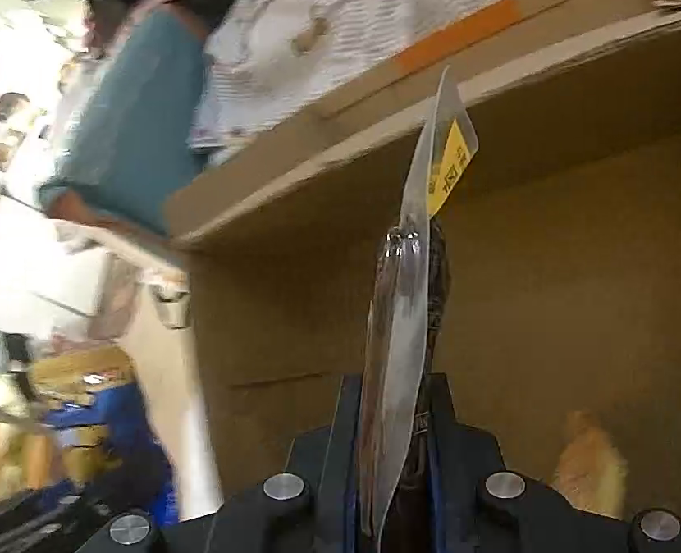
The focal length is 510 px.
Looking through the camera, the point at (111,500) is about 17.7 centimetres away.
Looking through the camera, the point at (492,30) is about 29.6 centimetres away.
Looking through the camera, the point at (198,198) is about 29.8 centimetres away.
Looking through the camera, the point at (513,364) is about 24.9 centimetres away.
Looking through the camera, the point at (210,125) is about 72.4 centimetres away.
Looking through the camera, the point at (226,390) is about 28.0 centimetres away.
